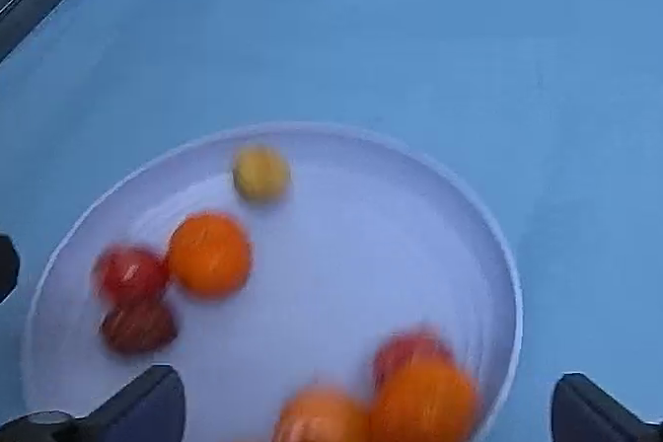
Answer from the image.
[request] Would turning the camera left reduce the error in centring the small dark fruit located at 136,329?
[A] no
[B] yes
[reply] B
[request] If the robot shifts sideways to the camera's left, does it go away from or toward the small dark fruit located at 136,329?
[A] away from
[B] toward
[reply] B
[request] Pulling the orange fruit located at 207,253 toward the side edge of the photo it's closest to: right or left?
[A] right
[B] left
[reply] B
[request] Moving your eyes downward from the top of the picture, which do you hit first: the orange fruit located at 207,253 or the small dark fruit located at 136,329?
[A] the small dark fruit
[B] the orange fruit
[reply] B
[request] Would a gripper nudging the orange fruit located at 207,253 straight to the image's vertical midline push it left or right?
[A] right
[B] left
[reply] A
